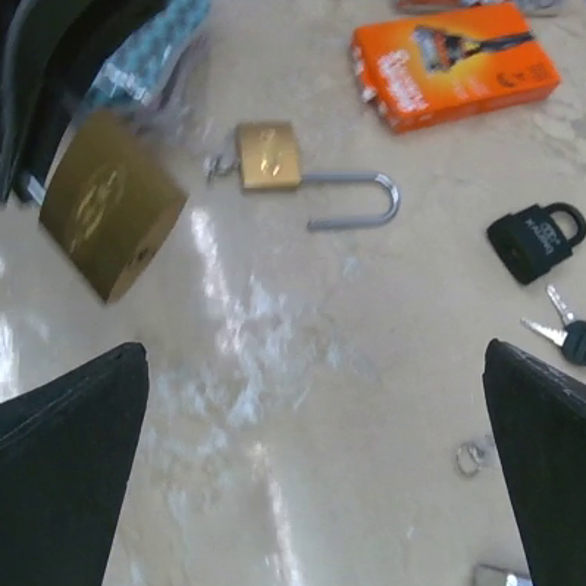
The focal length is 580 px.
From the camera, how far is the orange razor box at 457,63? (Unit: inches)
About 20 inches.
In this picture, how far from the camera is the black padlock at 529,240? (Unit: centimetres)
Approximately 45 centimetres.
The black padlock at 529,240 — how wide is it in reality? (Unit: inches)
2 inches
